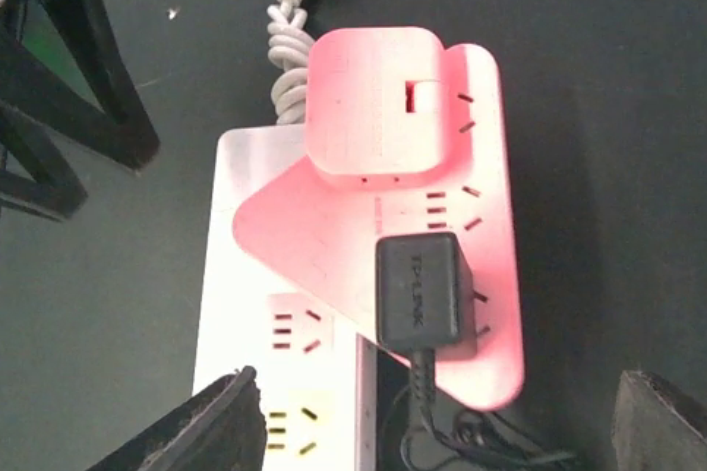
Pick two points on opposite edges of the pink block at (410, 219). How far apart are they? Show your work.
Real size ~ 11.4 cm
Endpoints: (234, 232), (510, 212)
Apparent size = sqrt((510 - 234)**2 + (232 - 212)**2) = 277 px
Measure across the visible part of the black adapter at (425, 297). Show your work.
Real size ~ 3.5 cm
Endpoints: (425, 233), (425, 350)
Apparent size = 350 - 233 = 117 px
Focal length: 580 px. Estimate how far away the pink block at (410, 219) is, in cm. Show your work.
Distance = focal length * real size / apparent size = 580 * 11.4 / 277 = 23.9 cm
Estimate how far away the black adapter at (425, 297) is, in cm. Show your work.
Distance = focal length * real size / apparent size = 580 * 3.5 / 117 = 17.4 cm
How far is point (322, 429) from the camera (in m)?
0.239
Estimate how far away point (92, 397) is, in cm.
29.3
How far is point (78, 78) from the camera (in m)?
0.360
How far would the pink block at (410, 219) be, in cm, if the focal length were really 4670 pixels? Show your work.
Distance = focal length * real size / apparent size = 4670 * 11.4 / 277 = 192.2 cm
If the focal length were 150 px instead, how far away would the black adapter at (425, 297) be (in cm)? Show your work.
Distance = focal length * real size / apparent size = 150 * 3.5 / 117 = 4.5 cm
